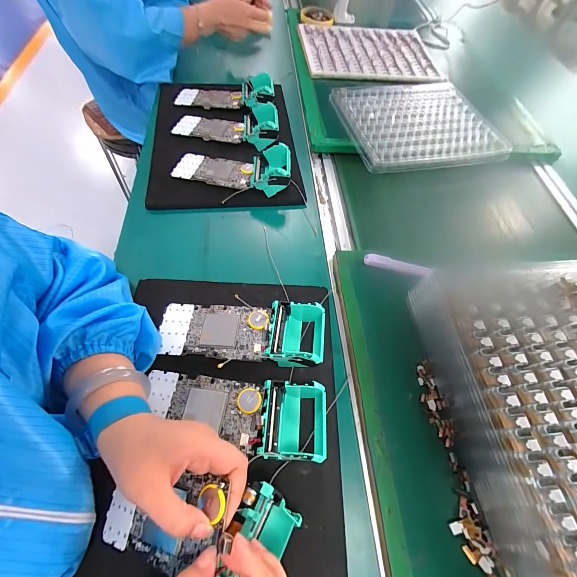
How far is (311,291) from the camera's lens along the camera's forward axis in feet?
1.31

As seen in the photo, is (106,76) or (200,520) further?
(106,76)

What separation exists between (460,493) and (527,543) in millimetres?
54

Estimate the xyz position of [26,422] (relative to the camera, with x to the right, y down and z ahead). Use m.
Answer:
(-0.174, 0.089, 0.190)

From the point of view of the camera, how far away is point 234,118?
57.2cm

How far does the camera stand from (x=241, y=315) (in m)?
0.35

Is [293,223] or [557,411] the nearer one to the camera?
[557,411]

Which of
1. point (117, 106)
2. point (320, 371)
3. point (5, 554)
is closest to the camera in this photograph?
point (5, 554)

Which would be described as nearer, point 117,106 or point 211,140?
point 211,140

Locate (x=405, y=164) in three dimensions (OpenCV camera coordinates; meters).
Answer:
(0.206, -0.219, 0.527)

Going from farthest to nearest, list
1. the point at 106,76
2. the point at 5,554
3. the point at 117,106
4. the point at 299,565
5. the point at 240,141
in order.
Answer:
the point at 117,106
the point at 106,76
the point at 240,141
the point at 299,565
the point at 5,554

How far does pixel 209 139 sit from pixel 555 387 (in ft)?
1.97

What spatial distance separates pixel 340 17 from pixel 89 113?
87.7cm

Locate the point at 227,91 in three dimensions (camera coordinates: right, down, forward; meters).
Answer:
(-0.131, -0.417, 0.622)

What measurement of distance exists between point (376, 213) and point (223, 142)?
364mm

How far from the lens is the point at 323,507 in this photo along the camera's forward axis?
275 millimetres

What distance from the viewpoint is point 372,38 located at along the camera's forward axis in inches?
32.61

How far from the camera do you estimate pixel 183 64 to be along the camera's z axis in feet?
2.23

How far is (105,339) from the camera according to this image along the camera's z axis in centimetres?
28.3

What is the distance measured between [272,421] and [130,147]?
1.04 metres

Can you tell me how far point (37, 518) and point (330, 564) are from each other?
0.756 ft

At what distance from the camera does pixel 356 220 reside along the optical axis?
69.7 cm

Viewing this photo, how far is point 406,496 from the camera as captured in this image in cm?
29.2
